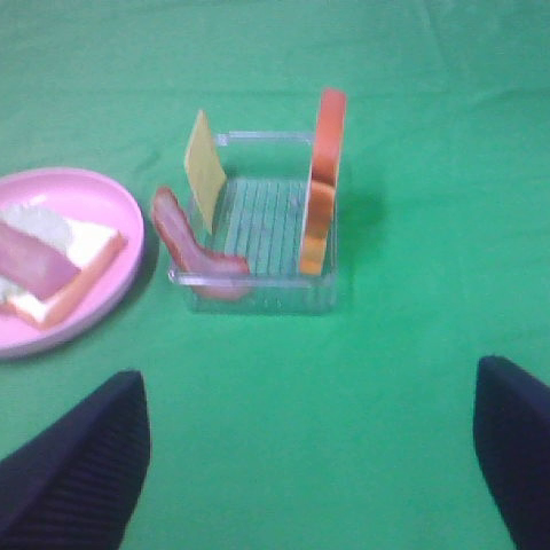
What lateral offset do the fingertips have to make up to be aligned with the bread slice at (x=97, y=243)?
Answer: left 6.8 inches
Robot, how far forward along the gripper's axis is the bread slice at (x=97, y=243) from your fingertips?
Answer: approximately 14.9 inches
